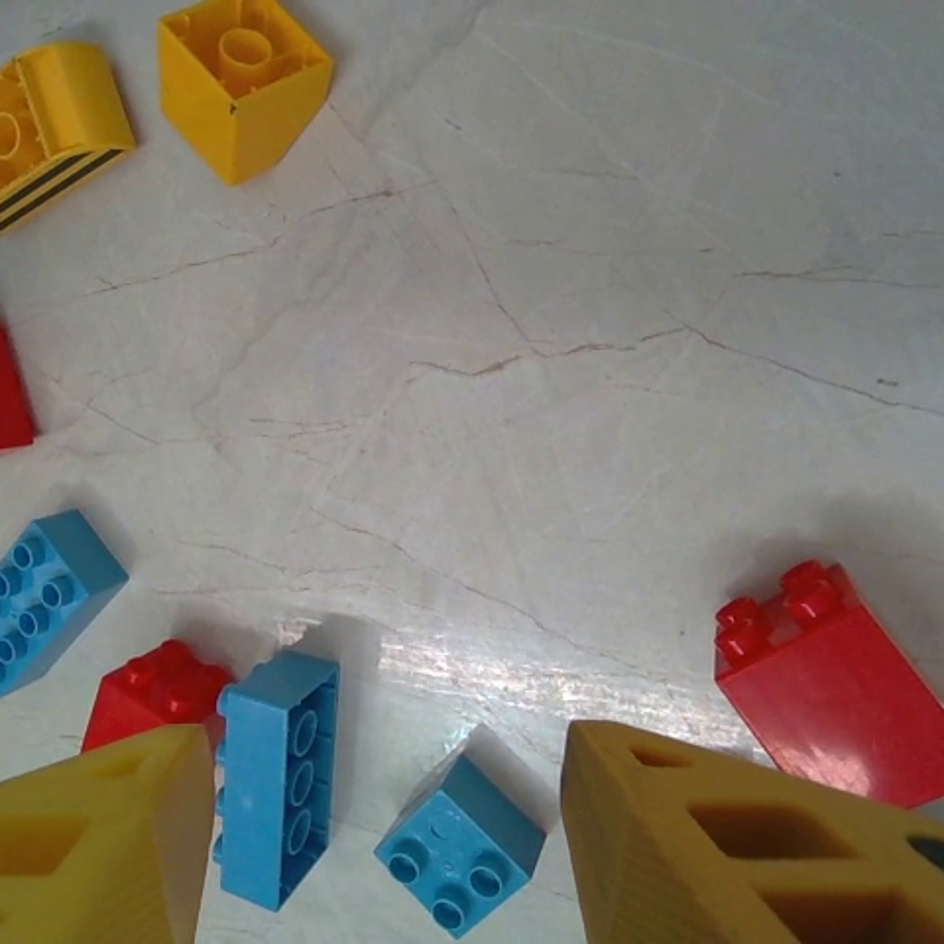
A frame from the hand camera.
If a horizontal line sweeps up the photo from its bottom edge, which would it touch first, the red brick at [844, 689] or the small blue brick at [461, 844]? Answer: the small blue brick
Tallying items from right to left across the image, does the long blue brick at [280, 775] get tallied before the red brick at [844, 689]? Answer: no
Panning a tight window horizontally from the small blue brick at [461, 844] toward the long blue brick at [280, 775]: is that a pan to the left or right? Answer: left
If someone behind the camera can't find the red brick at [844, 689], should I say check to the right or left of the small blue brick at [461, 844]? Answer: right
